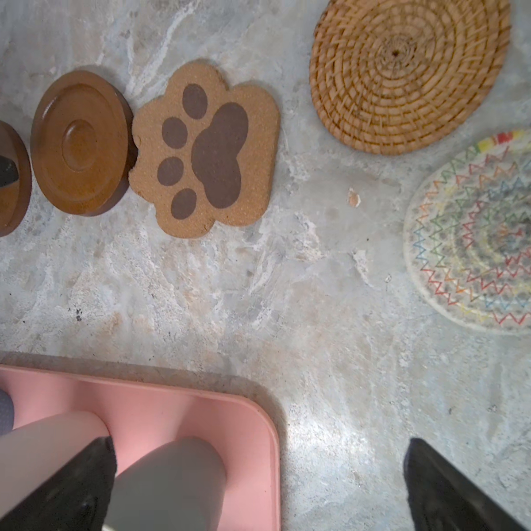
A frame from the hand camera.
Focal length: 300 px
[INFO] the rattan coaster @ (407, 59) forward distance from tips along the approach axis: 15.3 centimeters
[INFO] pre-approach end effector alignment for the rattan coaster @ (407, 59): 9.5 centimeters to the right, then 12.0 centimeters up
[INFO] the paw-shaped coaster @ (206, 131) forward separation from the jaw tips along the approach axis: 18.4 centimeters
[INFO] wrist frame vert delta from the gripper's centerline to the paw-shaped coaster @ (206, 131): 8.4 centimeters up
[INFO] the paw-shaped coaster @ (206, 131) side relative to gripper (left/right): left
